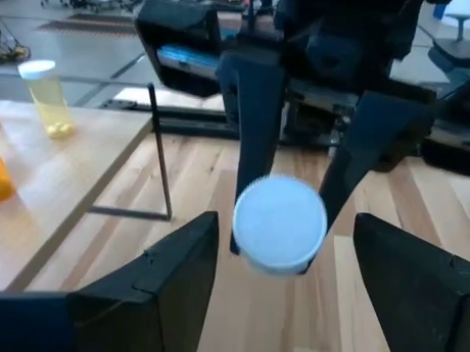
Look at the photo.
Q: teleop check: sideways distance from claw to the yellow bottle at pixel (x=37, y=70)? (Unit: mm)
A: Roughly 190 millimeters left for the yellow bottle at pixel (x=37, y=70).
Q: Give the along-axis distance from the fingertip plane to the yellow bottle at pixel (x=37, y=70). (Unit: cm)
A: 17.5 centimeters more.
